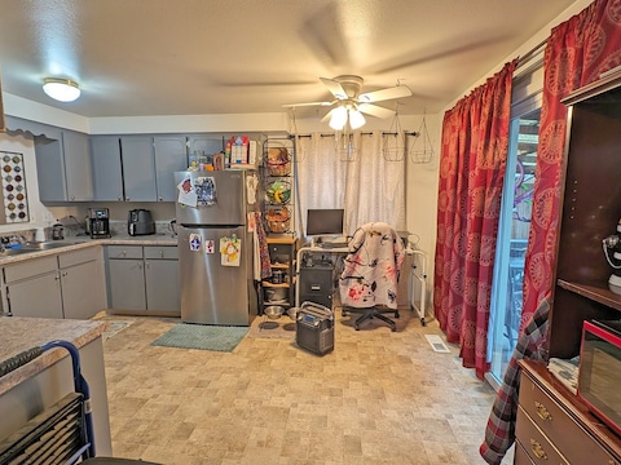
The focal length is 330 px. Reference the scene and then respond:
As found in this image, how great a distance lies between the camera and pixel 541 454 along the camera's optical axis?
125 centimetres

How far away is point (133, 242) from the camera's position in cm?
370

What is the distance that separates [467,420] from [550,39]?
2.20 metres

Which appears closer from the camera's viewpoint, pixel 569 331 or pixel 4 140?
pixel 569 331

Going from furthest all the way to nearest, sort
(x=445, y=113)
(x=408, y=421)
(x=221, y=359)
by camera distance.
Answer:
(x=445, y=113) > (x=221, y=359) > (x=408, y=421)

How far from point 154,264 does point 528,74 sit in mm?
3786

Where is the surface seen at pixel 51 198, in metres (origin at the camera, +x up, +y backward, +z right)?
(0.40, -3.73, -2.99)

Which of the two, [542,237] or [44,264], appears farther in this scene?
[44,264]

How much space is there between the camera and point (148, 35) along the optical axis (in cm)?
190

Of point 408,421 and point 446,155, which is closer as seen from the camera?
point 408,421

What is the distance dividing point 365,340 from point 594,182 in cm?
245

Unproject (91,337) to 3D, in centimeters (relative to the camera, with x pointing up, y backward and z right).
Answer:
(-41, -126, -85)

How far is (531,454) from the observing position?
4.32ft

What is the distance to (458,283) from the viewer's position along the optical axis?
286cm

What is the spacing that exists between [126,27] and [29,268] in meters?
2.36

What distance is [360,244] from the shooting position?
11.1ft

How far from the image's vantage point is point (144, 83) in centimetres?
272

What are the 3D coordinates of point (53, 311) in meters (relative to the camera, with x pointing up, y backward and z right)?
(-0.78, -3.17, -2.52)

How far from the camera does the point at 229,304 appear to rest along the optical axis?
353 cm

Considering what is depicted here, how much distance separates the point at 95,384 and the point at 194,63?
2075 mm

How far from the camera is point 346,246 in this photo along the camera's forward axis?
12.4 ft

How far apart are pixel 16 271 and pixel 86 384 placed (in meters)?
2.46

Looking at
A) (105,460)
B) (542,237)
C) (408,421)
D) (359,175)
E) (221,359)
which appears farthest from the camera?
(359,175)
